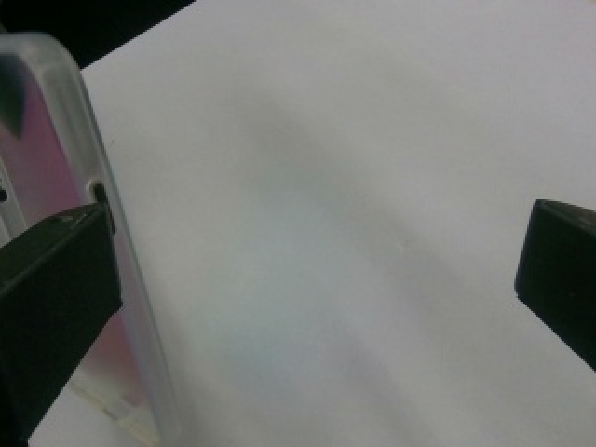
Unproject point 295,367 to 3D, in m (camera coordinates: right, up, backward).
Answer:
(-0.002, -0.078, -0.220)

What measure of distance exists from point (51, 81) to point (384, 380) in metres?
0.189

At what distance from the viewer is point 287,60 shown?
0.369 meters

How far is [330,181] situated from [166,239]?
12.5 cm

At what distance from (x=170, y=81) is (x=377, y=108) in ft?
0.698

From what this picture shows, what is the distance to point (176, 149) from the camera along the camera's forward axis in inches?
13.40

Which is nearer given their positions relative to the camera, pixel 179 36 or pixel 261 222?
pixel 261 222

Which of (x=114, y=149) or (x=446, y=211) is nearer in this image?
(x=446, y=211)

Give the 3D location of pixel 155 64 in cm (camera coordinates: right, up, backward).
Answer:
(-15.0, 16.7, -41.9)

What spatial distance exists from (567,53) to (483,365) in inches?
9.46

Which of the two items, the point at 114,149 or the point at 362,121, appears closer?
the point at 362,121

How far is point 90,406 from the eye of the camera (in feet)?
0.774

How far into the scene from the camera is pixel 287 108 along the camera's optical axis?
0.334 meters

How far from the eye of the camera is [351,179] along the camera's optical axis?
279 mm

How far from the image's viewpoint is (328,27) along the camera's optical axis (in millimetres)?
382

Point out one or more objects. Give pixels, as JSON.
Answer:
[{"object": "case", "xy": [69, 168]}]

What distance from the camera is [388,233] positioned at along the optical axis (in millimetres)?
250

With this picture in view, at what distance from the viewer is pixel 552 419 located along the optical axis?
0.180 meters
